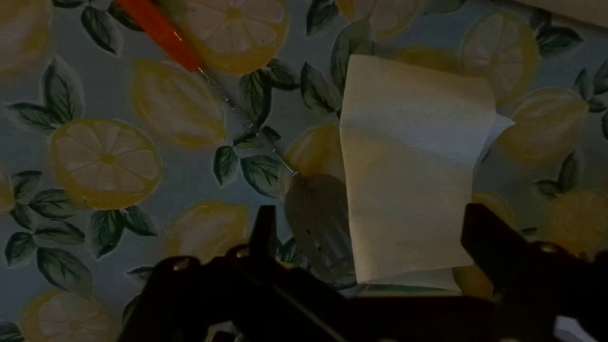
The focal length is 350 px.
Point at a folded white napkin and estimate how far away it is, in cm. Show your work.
Position in the image: (413, 180)
Opposite edges: (345, 166), (471, 184)
Apparent size = sqrt((471 - 345)**2 + (184 - 166)**2) = 127 px
Actual size ~ 11.8 cm
Depth = focal length * actual size / apparent size = 350 * 11.8 / 127 = 32.5 cm
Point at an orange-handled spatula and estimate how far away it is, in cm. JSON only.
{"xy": [313, 209], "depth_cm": 31.0}
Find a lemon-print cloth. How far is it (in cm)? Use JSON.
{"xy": [29, 147], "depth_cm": 27.0}
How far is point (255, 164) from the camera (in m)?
0.29
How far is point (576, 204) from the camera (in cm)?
34.4
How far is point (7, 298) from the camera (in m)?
0.30
